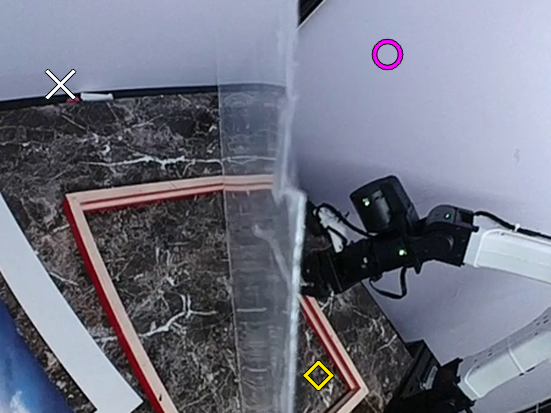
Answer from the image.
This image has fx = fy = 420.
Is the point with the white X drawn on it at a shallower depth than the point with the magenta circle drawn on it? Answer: yep
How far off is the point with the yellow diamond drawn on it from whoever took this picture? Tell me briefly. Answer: It's 60.9 cm away.
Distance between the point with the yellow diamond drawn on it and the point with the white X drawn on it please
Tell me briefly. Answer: Just about 60.7 cm.
